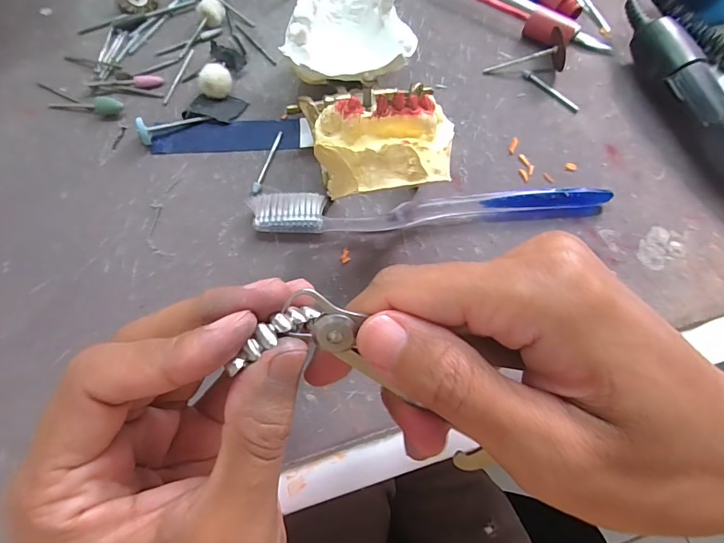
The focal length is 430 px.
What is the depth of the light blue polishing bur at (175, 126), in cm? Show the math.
Edge pixels: (135, 120), (210, 119)
Real span ≈ 4.3 cm
Span in pixels = sqrt((210 - 135)^2 + (120 - 119)^2) = 75 px
Distance = focal length * real span / span in pixels = 430 * 4.3 / 75 = 24.7 cm
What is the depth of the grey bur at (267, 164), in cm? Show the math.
Edge pixels: (279, 131), (253, 195)
Real span ≈ 3.9 cm
Span in pixels = sqrt((279 - 253)^2 + (195 - 131)^2) = 69 px
Distance = focal length * real span / span in pixels = 430 * 3.9 / 69 = 24.3 cm
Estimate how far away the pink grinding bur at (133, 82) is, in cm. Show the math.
Edge pixels: (88, 82), (164, 82)
Real span ≈ 4.6 cm
Span in pixels = 164 - 88 = 76 px
Distance = focal length * real span / span in pixels = 430 * 4.6 / 76 = 26.0 cm
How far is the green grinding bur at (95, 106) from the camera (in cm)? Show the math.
Edge pixels: (49, 104), (118, 116)
Real span ≈ 4.1 cm
Span in pixels = sqrt((118 - 49)^2 + (116 - 104)^2) = 70 px
Distance = focal length * real span / span in pixels = 430 * 4.1 / 70 = 25.2 cm
